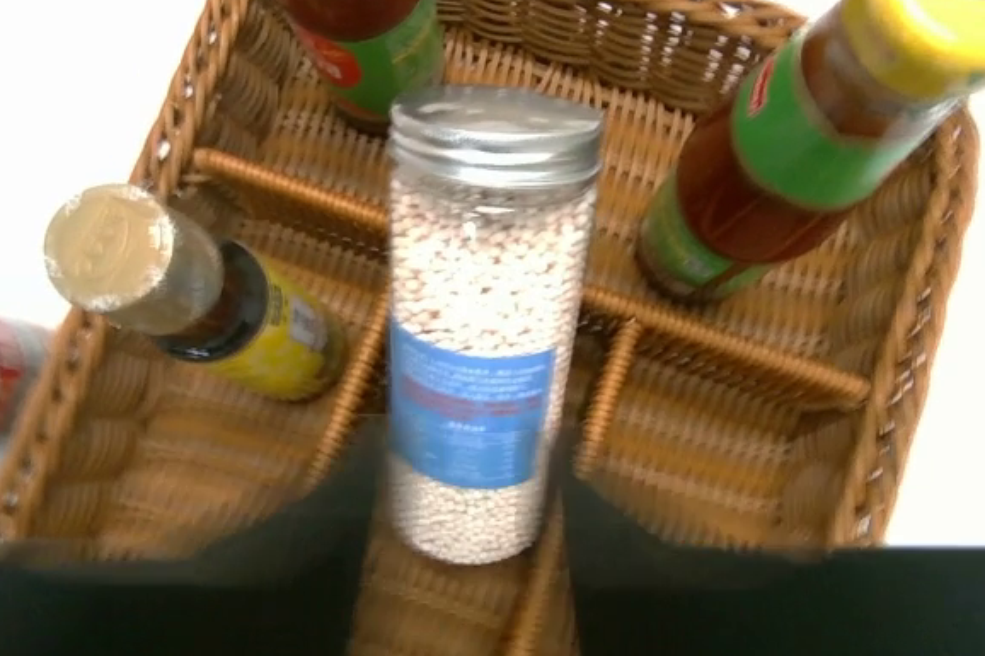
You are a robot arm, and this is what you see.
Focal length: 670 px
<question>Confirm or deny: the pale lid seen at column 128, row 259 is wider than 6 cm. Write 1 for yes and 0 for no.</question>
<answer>0</answer>
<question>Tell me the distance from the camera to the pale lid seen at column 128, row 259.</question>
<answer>14 cm</answer>
